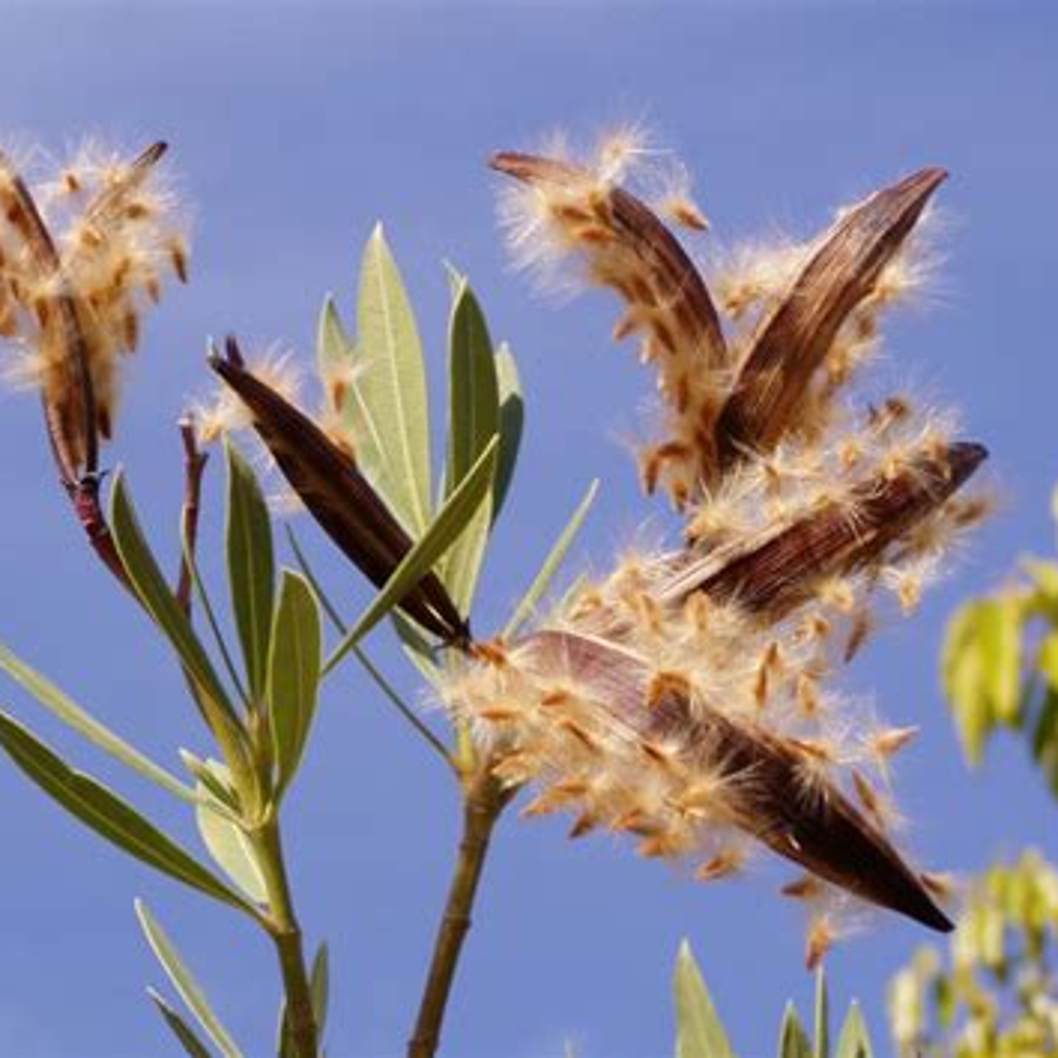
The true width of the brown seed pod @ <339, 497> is 1.3 cm.
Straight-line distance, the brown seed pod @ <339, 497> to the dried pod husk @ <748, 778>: 9.9 cm.
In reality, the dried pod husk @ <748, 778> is 2.0 cm wide.
